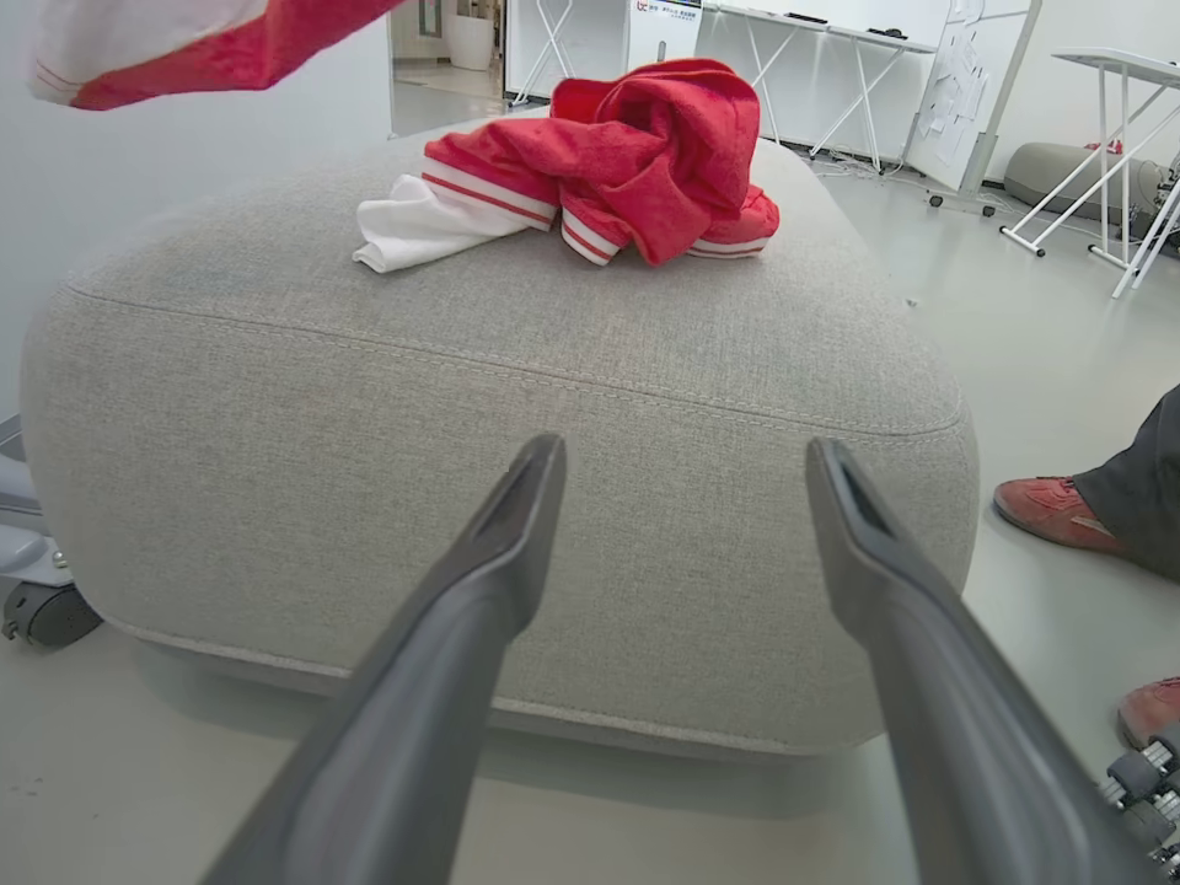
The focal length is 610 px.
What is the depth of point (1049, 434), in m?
1.052
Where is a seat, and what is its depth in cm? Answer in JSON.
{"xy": [495, 368], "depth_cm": 28.8}
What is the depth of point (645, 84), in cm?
31.7
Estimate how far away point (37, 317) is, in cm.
30.2
